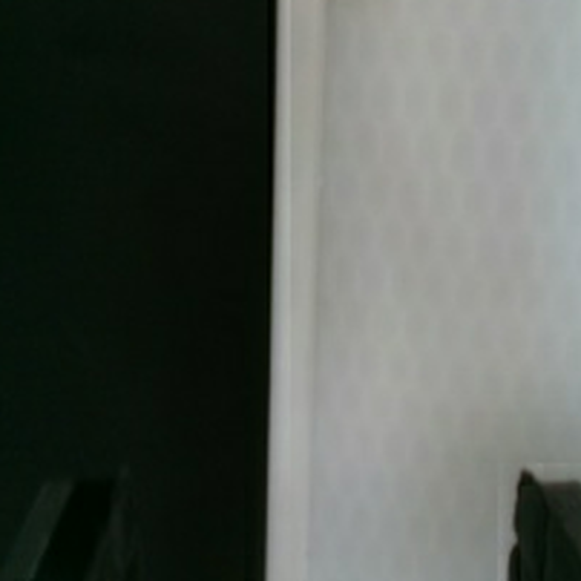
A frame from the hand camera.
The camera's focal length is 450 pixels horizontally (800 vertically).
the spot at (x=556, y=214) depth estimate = 0.097 m.
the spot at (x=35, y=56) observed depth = 0.106 m.
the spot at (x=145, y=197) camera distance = 0.108 m.
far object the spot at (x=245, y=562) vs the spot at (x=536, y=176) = The spot at (x=245, y=562).
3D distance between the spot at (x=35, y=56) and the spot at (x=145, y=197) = 0.031 m.
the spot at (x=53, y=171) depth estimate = 0.110 m.
